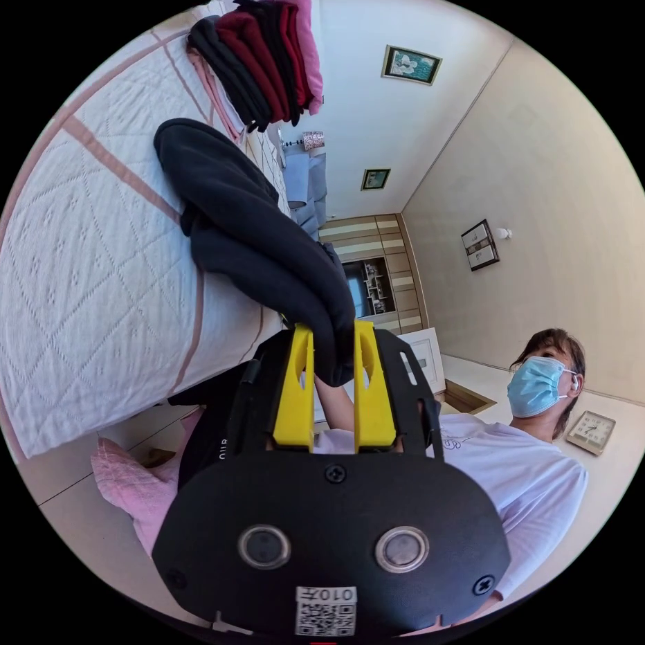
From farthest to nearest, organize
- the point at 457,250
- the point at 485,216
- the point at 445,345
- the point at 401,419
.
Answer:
the point at 445,345 → the point at 457,250 → the point at 485,216 → the point at 401,419

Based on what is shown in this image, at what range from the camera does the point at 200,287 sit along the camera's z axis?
0.17m

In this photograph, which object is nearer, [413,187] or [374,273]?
[413,187]

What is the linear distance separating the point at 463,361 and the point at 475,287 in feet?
4.21

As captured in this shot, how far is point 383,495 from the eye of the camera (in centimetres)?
3.9

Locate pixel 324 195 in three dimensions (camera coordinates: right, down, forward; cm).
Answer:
(1.8, -210.6, 283.8)

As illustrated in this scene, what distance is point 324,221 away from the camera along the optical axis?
3615 millimetres

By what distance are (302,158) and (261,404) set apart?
2.75m

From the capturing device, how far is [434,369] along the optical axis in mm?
2311

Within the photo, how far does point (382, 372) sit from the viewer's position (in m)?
0.09

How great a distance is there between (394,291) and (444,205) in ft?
6.83

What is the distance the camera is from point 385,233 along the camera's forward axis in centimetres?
399.9

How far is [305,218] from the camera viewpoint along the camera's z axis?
2.98 metres

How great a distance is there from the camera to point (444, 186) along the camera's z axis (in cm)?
223.8

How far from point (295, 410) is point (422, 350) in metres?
2.66

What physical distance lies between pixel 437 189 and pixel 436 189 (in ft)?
0.14

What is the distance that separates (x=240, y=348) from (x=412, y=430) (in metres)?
0.31

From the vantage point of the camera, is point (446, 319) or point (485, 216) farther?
point (446, 319)

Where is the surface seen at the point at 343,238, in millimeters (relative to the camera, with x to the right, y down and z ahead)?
(463, -1873, 4090)

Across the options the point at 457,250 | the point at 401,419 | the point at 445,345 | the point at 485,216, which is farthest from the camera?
the point at 445,345

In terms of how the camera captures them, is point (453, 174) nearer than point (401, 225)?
Yes

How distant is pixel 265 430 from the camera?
0.06 m

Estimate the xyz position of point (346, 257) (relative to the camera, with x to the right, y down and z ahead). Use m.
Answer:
(0.519, -1.420, 4.113)
